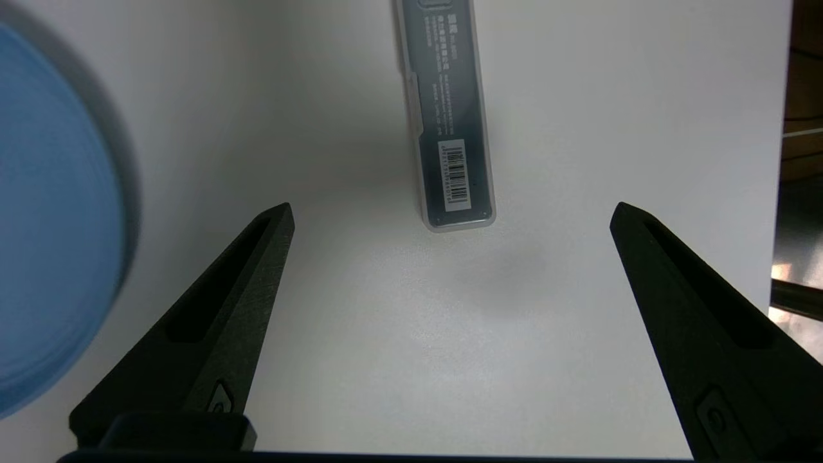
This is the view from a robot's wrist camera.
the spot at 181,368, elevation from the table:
15cm.
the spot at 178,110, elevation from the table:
0cm.
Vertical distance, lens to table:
22cm.
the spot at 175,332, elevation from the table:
14cm.
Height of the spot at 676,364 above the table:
14cm.
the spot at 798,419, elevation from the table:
17cm.
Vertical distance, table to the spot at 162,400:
16cm.
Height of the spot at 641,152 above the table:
0cm.
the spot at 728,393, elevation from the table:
16cm.
